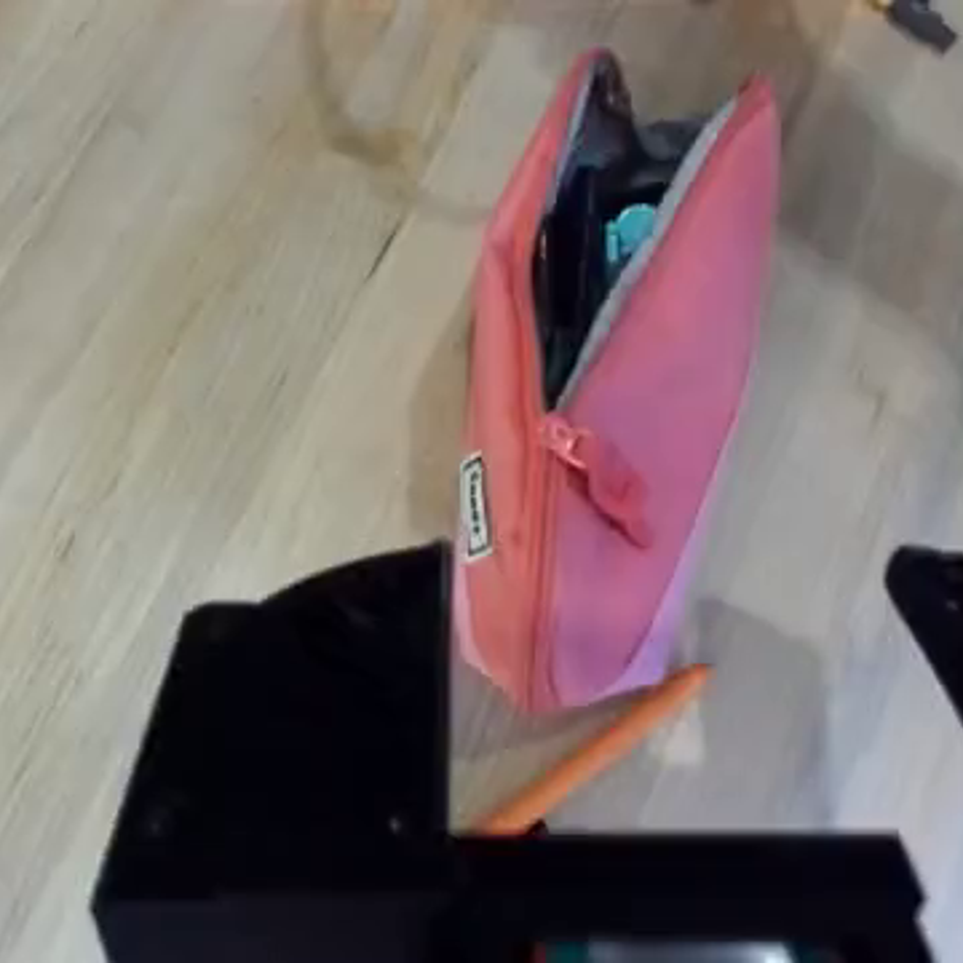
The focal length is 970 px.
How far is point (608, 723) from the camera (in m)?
0.36
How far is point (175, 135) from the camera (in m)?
0.42
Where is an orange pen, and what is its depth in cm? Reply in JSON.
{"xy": [592, 755], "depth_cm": 35.2}
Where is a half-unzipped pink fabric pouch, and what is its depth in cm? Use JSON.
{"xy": [635, 402], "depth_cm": 31.5}
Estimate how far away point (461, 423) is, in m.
0.39
